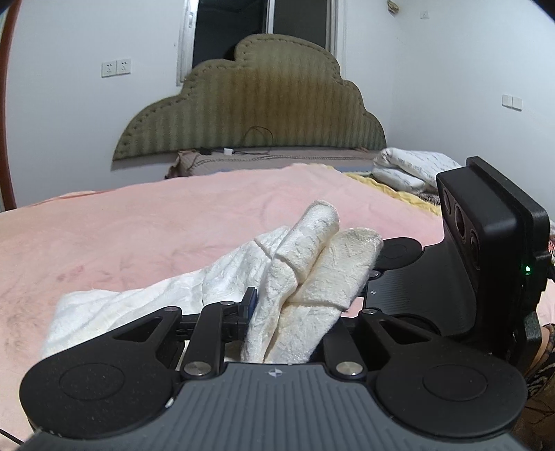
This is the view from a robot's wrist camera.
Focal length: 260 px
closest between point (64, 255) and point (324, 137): point (64, 255)
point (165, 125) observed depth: 1256 mm
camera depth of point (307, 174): 810 mm
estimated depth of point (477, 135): 1308 mm
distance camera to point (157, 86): 1169 mm
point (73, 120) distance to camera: 989 mm
